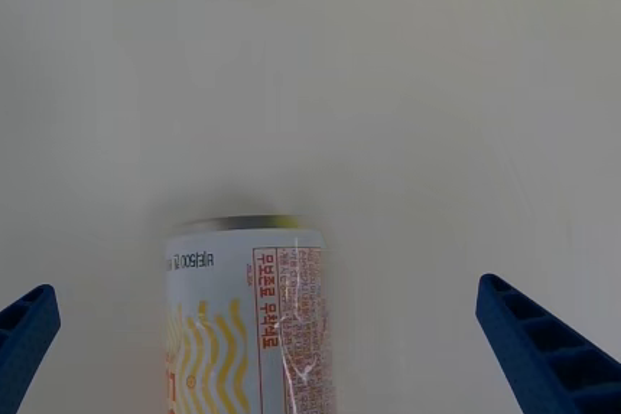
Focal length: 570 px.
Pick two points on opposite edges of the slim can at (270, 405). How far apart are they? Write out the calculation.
Physical size ≈ 4.9 cm
Edges: (167, 407), (333, 404)
Size in pixels = √((333 − 167)² + (407 − 404)²) = 166 px
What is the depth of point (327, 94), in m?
0.240
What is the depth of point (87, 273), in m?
0.199
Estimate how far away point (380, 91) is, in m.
0.246
